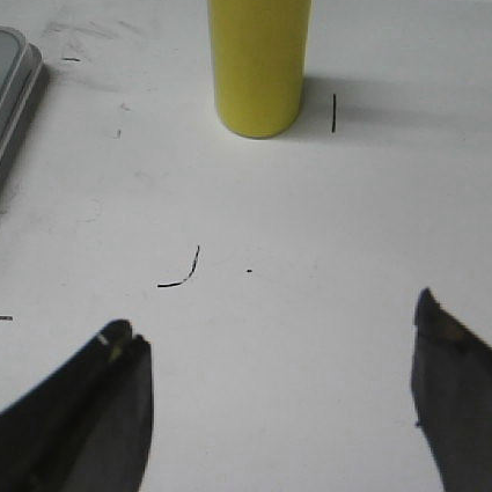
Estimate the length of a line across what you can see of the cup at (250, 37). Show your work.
Actual span: about 5.7 cm
Edge pixels: (211, 37), (306, 37)
Span in pixels = 306 - 211 = 95 px
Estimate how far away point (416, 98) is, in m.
0.438
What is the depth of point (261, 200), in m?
0.383
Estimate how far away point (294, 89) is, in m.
0.388
